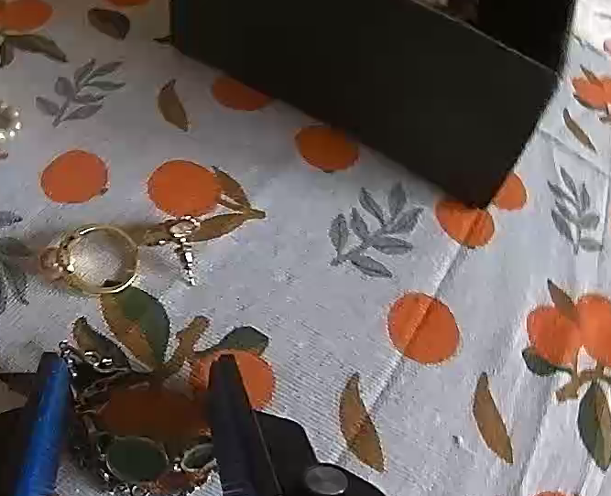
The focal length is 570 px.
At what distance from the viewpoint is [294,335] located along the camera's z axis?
5.55 inches

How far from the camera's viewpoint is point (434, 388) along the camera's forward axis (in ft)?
0.462

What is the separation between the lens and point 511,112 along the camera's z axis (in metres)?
0.145

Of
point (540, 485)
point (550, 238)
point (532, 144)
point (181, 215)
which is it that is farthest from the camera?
point (532, 144)

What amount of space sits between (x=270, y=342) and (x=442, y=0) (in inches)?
6.16

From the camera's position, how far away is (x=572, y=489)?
13.2cm

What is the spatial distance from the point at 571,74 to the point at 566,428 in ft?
0.558

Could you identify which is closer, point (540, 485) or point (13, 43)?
point (540, 485)

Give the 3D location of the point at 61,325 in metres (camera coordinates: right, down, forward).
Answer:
(-0.059, 0.020, 0.129)

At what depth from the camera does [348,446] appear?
0.419 ft

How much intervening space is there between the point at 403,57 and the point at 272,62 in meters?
0.047

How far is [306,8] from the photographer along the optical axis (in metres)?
0.155

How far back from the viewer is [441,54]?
0.472ft

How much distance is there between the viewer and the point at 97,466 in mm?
112

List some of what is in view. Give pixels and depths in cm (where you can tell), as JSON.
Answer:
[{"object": "box", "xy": [370, 18], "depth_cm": 14.7}, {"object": "green bracelet", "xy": [140, 444]}]

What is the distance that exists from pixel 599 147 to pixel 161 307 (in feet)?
0.616

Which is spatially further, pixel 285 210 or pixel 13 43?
pixel 13 43

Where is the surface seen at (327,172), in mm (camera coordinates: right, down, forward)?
(7, -23, 174)
